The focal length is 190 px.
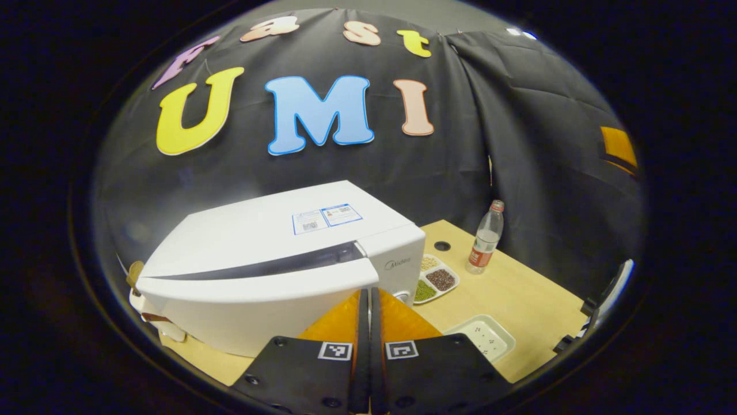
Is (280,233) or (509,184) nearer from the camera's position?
(280,233)

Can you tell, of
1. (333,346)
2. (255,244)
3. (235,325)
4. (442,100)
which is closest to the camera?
(333,346)

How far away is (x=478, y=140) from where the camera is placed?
72.7 centimetres

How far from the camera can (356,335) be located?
79mm

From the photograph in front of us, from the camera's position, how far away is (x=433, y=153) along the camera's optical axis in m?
0.708

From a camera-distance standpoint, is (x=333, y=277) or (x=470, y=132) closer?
(x=333, y=277)

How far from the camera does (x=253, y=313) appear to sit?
118mm

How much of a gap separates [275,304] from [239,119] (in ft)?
1.876

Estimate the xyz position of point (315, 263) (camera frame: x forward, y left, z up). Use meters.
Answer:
(0.182, 0.055, -0.061)

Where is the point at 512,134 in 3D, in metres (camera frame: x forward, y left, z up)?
(0.583, -0.683, 0.418)

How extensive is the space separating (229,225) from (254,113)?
0.416 metres

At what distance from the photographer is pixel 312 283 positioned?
0.440 ft

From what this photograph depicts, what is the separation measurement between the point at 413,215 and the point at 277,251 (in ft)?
2.178

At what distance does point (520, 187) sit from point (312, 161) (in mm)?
897

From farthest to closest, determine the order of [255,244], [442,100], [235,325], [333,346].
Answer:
[442,100], [255,244], [235,325], [333,346]

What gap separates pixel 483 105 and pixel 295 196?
95.6 cm

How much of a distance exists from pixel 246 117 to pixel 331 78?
305 millimetres

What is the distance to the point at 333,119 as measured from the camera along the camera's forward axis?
50.9 centimetres

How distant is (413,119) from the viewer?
2.033 ft

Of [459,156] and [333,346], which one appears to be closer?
[333,346]

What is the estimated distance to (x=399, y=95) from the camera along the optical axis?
1.827 feet

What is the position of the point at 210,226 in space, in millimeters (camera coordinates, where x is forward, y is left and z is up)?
(229, 270, -27)

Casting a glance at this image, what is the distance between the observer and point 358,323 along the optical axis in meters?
0.090
